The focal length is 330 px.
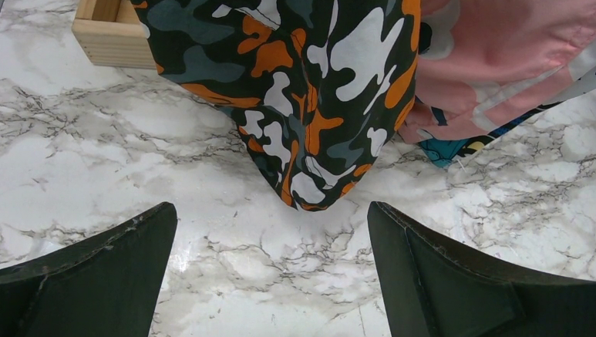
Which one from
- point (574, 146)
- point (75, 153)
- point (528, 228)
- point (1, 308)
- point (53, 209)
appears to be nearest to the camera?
point (1, 308)

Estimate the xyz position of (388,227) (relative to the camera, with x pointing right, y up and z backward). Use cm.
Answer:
(3.3, -2.1, -12.3)

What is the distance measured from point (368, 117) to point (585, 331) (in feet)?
0.475

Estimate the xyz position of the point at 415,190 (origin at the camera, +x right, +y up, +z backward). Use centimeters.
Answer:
(13.0, -2.4, -37.0)

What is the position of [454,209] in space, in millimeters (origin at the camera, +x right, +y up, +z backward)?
(171, -45, -368)

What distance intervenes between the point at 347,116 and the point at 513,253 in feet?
0.998

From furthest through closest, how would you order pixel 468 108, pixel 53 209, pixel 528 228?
pixel 528 228
pixel 53 209
pixel 468 108

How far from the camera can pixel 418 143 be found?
39.2cm

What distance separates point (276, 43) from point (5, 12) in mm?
386

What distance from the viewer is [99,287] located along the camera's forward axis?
0.085 metres

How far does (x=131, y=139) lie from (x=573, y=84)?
0.373 meters

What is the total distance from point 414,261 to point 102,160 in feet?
1.076

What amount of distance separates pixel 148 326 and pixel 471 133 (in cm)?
27.1

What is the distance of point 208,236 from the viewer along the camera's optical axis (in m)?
0.318

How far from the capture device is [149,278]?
4.62 inches

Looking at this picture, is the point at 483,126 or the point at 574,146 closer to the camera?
the point at 483,126

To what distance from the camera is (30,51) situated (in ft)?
1.184

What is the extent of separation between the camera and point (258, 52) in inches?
8.14

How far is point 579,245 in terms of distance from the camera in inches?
14.75

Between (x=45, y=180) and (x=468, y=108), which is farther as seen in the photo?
(x=45, y=180)

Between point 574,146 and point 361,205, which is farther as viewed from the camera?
point 574,146

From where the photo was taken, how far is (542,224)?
0.378 meters

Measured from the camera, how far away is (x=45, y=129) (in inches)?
13.04
